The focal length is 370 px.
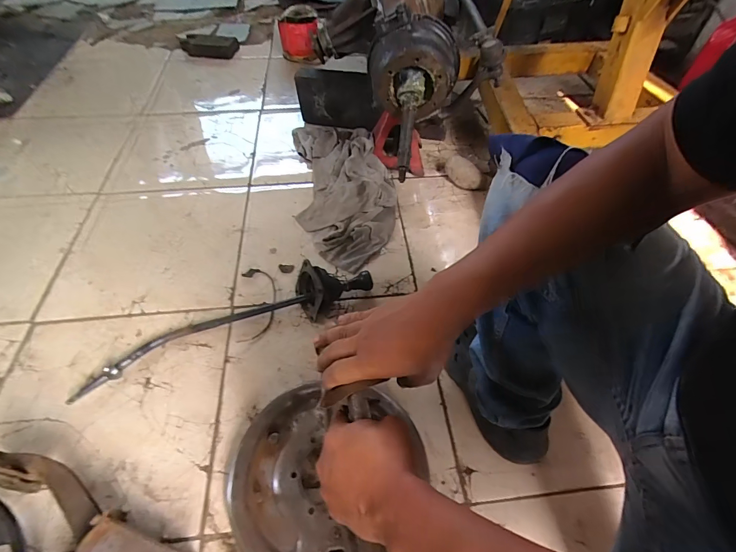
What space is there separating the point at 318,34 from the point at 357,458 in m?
1.06

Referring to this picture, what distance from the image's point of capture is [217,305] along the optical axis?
0.78 m

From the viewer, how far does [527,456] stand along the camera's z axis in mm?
583

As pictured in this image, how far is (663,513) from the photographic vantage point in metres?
0.29

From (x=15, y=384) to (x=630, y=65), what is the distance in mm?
1341

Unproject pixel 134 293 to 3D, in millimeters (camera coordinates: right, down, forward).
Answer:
(-491, 38, 774)

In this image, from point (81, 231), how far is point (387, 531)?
951 mm

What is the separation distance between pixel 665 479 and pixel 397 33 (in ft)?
2.44

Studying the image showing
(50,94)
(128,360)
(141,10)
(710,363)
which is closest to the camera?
(710,363)

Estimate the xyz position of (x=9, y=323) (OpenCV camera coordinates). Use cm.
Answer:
(-69.5, 9.2, 71.4)

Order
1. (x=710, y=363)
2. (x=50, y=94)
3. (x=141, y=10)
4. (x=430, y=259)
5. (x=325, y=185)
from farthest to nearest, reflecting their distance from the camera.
(x=141, y=10)
(x=50, y=94)
(x=325, y=185)
(x=430, y=259)
(x=710, y=363)

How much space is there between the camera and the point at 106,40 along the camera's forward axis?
1387mm

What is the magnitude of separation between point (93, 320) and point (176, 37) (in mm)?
1189

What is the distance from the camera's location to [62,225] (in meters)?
0.87

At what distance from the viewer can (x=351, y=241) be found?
881 millimetres

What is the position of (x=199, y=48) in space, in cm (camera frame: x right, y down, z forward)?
(-61.8, -83.2, 134.9)

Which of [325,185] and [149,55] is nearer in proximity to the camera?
[325,185]

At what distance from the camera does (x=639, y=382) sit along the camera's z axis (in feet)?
1.16

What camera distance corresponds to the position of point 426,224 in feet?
3.06

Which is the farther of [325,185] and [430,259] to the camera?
[325,185]

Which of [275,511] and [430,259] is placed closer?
[275,511]

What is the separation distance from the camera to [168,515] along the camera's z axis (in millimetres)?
551

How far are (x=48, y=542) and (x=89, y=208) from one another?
2.301ft
